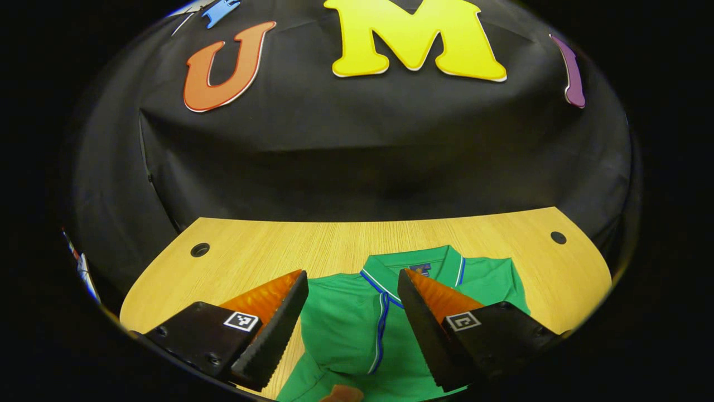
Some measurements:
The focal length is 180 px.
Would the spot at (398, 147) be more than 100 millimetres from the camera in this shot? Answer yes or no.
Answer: yes
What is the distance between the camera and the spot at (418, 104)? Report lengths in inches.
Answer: The distance between the lens and the spot at (418, 104) is 9.9 inches.
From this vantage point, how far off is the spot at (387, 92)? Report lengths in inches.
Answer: In this image, the depth of the spot at (387, 92) is roughly 9.7 inches.
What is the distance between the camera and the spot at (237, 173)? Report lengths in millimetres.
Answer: The spot at (237, 173) sits 351 millimetres from the camera.
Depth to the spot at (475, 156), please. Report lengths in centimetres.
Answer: Relative to the camera, the spot at (475, 156) sits at a depth of 29.5 centimetres.
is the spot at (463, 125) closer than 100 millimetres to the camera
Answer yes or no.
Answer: no
